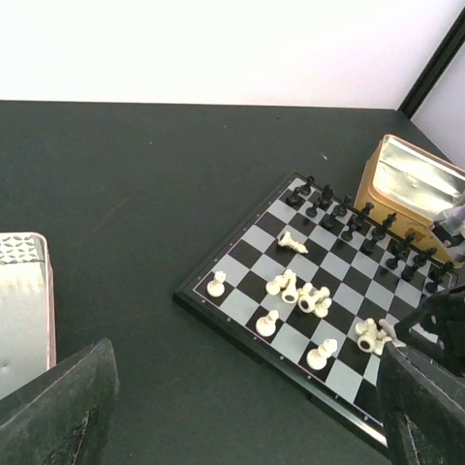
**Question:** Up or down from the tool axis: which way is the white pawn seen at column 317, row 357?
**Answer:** Move the gripper down.

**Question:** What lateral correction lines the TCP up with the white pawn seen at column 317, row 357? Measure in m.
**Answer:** 0.064 meters right, approximately.

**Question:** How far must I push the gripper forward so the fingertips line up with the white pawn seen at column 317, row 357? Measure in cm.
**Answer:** That'd be 20.9 centimeters.

